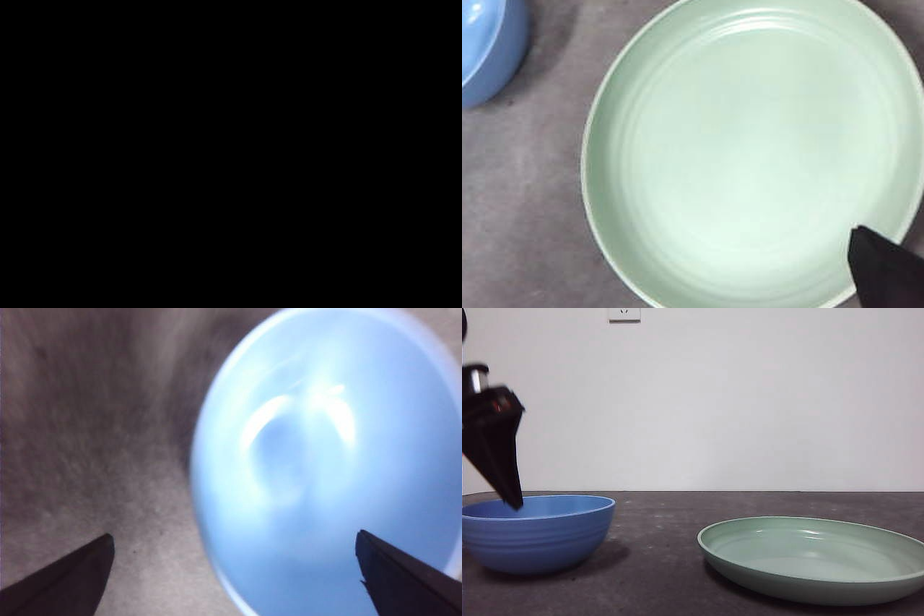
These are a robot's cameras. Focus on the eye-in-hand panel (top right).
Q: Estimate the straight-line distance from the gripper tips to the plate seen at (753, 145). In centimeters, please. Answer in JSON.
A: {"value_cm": 21}
